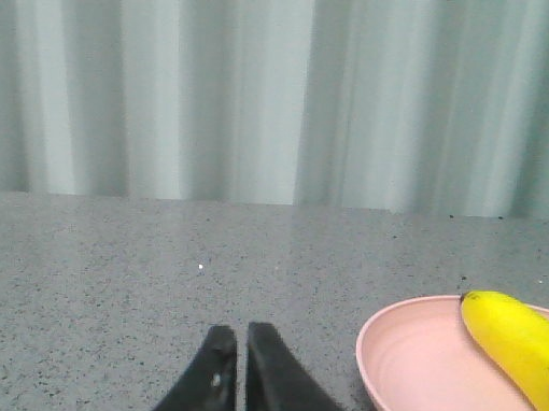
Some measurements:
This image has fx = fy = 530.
1. The plate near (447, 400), left of the hand or right of it?
1. left
2. right
2.
2. Horizontally speaking, is the banana right of the tool tip?
1. Yes
2. No
1.
3. What's the camera depth reading for the plate?
1. 33.8 cm
2. 51.4 cm
3. 118.9 cm
4. 78.2 cm
1.
